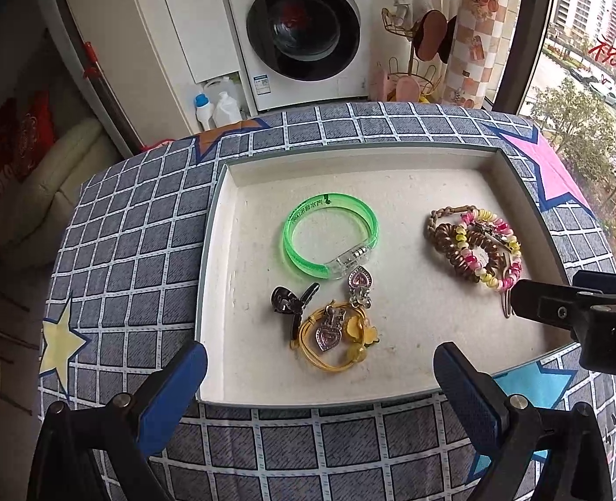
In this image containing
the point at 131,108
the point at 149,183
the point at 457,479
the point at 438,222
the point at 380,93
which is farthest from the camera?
the point at 380,93

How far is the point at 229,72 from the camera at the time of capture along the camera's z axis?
107.1 centimetres

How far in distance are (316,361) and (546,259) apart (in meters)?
0.217

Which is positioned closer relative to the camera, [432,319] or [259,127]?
[432,319]

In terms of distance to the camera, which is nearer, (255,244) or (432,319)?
(432,319)

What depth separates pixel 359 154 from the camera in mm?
245

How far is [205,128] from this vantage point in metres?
1.128

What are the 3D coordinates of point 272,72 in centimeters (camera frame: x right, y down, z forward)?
(-17.4, -84.3, 108.1)

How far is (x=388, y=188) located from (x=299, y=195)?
0.085 m

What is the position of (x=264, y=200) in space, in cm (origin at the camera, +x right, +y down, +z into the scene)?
(-4.2, -4.8, 25.7)

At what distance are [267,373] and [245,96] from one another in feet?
4.532

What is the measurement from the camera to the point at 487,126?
11.51 inches

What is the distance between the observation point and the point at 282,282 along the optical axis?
0.693 ft

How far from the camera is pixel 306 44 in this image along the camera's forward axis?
2.933ft

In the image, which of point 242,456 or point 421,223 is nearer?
point 242,456

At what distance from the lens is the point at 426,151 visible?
239 mm

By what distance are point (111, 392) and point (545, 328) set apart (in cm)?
39.6

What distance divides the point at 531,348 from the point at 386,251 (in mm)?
153

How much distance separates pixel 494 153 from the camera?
0.748 ft

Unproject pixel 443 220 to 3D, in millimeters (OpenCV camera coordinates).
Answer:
(121, -28, 220)

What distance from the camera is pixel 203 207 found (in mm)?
267

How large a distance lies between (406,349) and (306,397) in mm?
78

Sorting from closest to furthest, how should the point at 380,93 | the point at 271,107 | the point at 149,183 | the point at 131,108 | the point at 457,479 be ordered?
1. the point at 457,479
2. the point at 149,183
3. the point at 131,108
4. the point at 380,93
5. the point at 271,107
